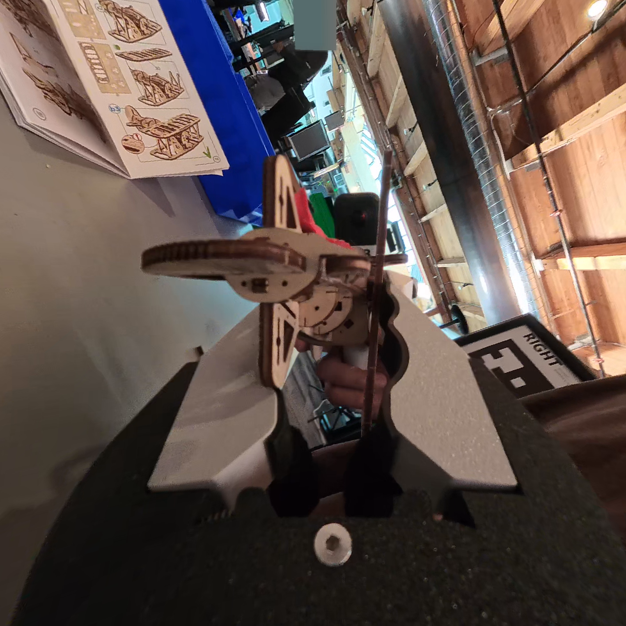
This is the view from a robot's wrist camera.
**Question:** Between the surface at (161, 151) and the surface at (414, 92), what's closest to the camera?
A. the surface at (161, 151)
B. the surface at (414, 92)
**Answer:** A

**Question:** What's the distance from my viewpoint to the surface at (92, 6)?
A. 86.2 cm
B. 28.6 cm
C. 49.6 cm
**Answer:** B

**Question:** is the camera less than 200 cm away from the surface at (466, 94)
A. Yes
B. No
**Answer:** B

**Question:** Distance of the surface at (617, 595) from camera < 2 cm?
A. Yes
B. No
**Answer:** B

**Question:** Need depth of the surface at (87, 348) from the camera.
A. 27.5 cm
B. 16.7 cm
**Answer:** B

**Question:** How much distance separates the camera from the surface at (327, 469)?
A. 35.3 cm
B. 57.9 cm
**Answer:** A

